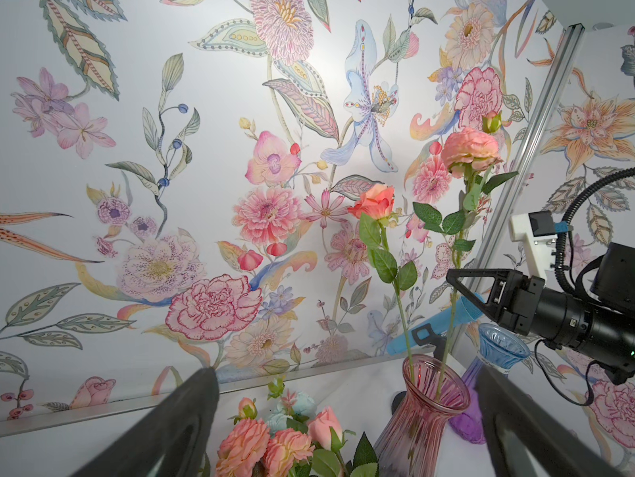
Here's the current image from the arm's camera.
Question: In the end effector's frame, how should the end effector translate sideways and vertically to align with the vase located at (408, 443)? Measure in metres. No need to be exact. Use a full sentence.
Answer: The alignment correction needed for the vase located at (408, 443) in the tool frame is 0.09 metres to the right and 0.34 metres down.

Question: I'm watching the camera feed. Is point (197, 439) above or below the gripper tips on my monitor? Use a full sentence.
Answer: In the shot, point (197, 439) is below the gripper tips.

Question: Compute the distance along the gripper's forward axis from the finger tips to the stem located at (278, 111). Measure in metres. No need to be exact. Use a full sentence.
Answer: Looking down the gripper's axis, the fingertips are behind the stem located at (278, 111) by 0.42 metres.

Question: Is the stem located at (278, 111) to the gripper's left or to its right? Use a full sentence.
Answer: In this image, the stem located at (278, 111) sits on the gripper's left.

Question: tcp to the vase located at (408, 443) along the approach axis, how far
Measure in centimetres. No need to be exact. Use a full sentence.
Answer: Ignoring sideways offset, the vase located at (408, 443) is ahead of the fingertips along the gripper's axis by 15 centimetres.

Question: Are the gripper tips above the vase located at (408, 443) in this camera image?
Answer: Yes.

